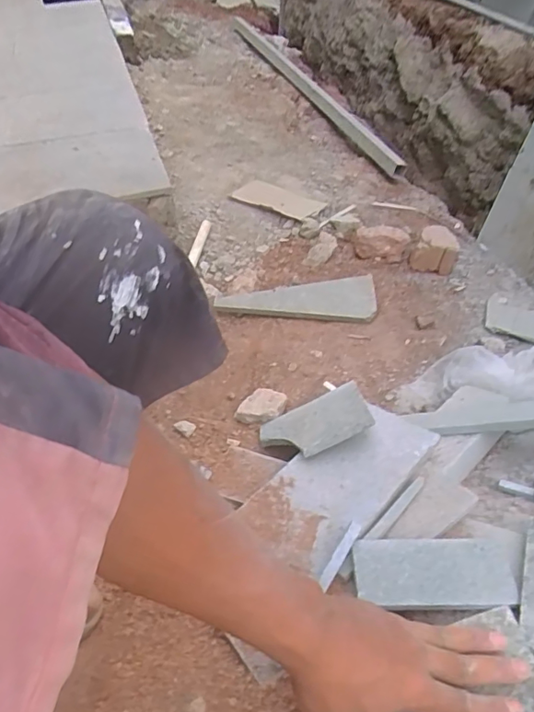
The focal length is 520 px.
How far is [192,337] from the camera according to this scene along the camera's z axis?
1.234 feet

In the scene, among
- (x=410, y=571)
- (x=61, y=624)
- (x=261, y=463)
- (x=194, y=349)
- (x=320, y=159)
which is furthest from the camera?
(x=320, y=159)

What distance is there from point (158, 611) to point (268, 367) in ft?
1.340

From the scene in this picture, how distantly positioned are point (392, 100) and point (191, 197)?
1.635 metres

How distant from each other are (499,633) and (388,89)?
254.6 cm

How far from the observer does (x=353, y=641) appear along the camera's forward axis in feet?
1.161

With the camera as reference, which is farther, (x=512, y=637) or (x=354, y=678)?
(x=512, y=637)

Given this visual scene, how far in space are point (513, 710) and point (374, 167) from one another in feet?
4.190

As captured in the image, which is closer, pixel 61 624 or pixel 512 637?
pixel 61 624

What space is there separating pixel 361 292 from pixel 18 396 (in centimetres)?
87.6

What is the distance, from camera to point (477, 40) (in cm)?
199.0

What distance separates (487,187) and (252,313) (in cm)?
147.9

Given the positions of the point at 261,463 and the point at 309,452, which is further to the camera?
the point at 261,463

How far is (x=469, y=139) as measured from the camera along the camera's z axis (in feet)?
6.370

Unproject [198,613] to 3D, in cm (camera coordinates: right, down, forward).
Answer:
(-4.0, 15.1, 30.6)

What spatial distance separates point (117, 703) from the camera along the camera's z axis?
45.2 cm

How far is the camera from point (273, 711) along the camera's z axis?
17.53 inches

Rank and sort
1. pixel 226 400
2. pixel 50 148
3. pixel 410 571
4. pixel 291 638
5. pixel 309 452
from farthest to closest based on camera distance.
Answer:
pixel 50 148
pixel 226 400
pixel 309 452
pixel 410 571
pixel 291 638

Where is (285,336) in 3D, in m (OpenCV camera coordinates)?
(0.033, -0.034, 0.900)

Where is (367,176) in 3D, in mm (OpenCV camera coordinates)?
(264, -471, 1359)

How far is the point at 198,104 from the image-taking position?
1.849 m

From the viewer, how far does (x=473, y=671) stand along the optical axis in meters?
0.385

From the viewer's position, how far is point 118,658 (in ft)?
1.642
